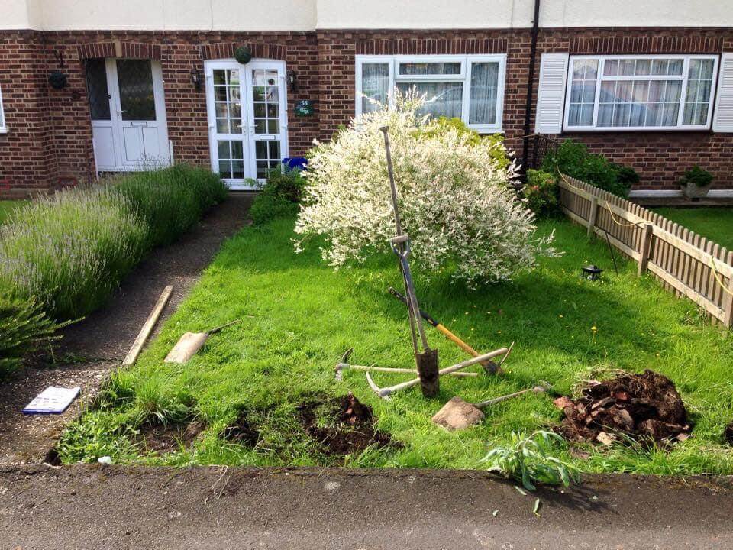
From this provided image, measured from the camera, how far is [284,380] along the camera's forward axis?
16.9 ft

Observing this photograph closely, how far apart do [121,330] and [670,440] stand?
4.72 meters

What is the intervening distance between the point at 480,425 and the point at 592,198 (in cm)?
551

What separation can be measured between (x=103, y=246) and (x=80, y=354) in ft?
5.86

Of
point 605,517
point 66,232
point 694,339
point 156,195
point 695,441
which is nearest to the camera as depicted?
point 605,517

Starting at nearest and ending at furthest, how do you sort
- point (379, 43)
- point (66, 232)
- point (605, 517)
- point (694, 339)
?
point (605, 517)
point (694, 339)
point (66, 232)
point (379, 43)

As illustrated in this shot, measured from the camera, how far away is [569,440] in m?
4.44

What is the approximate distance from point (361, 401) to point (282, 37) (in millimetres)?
9305

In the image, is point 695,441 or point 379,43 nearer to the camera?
point 695,441

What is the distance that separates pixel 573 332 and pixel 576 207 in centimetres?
437

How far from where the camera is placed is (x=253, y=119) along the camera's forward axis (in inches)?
508

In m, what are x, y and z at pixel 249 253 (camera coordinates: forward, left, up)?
(8.67, 1.53, 0.28)

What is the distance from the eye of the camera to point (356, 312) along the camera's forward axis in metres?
6.62

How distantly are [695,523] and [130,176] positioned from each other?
9485mm

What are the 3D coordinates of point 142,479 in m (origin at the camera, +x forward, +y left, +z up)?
(3.88, 1.31, -1.19)

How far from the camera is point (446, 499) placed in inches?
146

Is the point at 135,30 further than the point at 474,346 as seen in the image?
Yes

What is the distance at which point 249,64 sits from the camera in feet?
41.1

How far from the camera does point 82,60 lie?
1261 centimetres

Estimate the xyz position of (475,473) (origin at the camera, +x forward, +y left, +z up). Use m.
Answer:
(3.95, -0.65, -1.18)

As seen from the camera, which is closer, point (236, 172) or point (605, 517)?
point (605, 517)

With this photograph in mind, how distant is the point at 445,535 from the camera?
3.44 metres

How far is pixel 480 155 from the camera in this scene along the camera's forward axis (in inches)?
281
